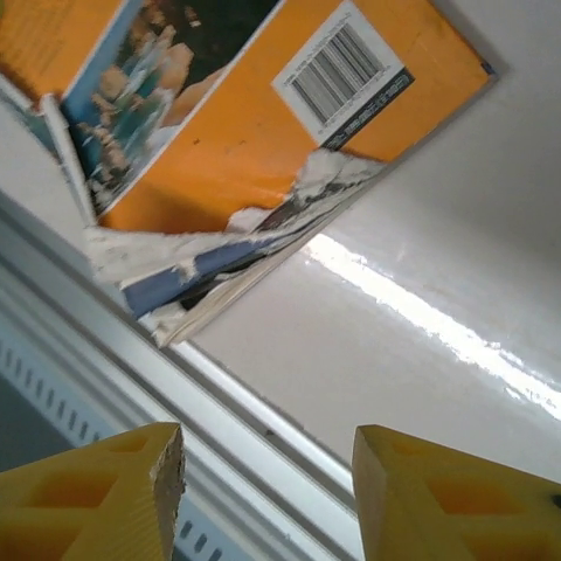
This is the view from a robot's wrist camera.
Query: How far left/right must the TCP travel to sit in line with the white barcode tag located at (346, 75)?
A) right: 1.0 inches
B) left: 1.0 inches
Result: A
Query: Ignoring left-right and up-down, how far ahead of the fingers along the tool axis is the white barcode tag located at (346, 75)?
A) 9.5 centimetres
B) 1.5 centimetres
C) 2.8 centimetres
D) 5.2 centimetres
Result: A
